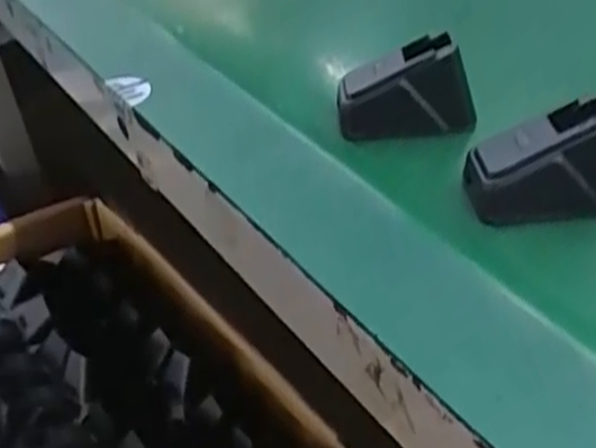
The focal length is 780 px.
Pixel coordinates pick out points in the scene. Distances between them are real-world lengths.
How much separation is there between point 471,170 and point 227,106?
0.160 meters

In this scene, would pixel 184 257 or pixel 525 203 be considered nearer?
pixel 525 203

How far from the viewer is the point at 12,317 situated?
28.67 inches

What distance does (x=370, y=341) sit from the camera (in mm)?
285

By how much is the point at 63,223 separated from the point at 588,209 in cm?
59.7

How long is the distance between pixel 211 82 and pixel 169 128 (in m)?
0.038

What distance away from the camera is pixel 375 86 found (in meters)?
0.383

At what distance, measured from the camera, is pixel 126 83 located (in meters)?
0.443

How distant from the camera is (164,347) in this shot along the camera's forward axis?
0.690 m

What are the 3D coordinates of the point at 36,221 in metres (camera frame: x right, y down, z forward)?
(-0.266, -0.003, 0.800)

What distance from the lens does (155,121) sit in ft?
1.455

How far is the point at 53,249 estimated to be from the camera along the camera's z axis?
824mm

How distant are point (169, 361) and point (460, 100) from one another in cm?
40.3

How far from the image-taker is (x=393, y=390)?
28.6 cm

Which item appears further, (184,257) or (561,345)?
(184,257)

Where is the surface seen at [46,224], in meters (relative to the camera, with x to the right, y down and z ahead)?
(-0.256, 0.001, 0.799)

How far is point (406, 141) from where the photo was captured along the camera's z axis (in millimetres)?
394

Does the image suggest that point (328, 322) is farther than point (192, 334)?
No

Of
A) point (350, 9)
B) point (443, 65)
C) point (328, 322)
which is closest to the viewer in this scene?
point (328, 322)

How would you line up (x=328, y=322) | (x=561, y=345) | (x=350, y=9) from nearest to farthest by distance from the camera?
(x=561, y=345) → (x=328, y=322) → (x=350, y=9)

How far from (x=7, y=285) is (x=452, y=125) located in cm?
48.6

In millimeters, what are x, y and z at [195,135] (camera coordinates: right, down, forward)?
(-61, -52, 464)

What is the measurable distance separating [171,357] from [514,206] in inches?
16.66
